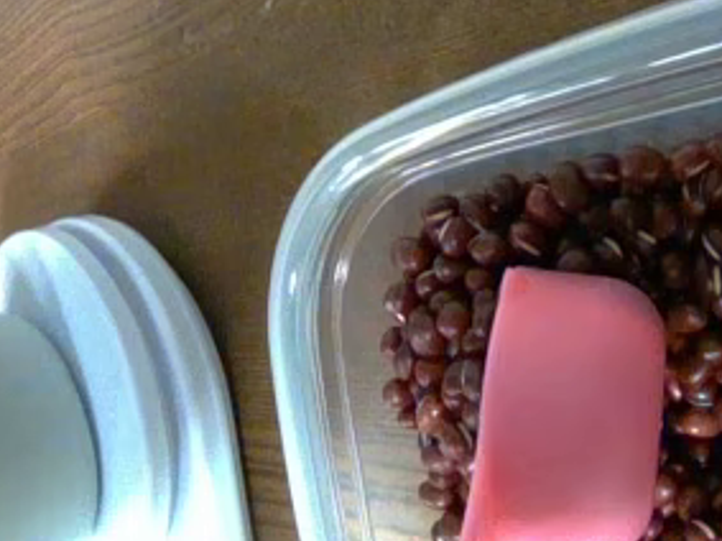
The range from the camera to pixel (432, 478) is 0.160 metres.
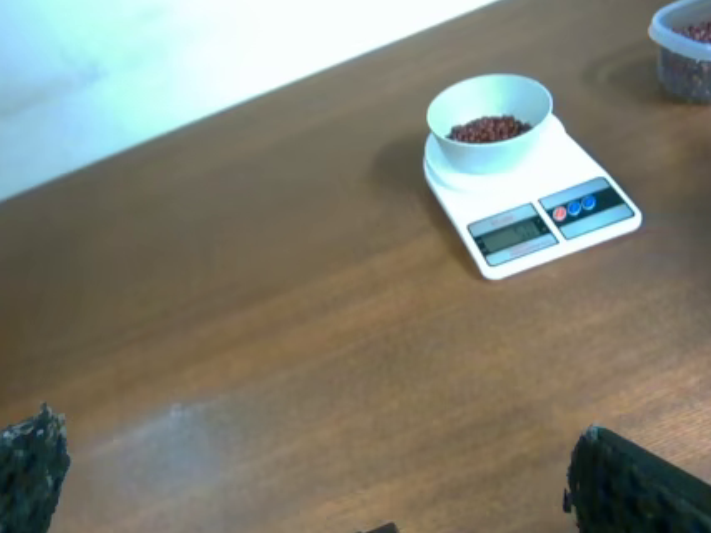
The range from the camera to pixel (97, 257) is 0.666 metres.
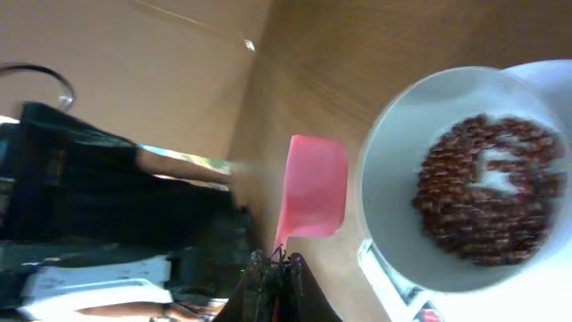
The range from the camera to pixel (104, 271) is 0.457 metres.
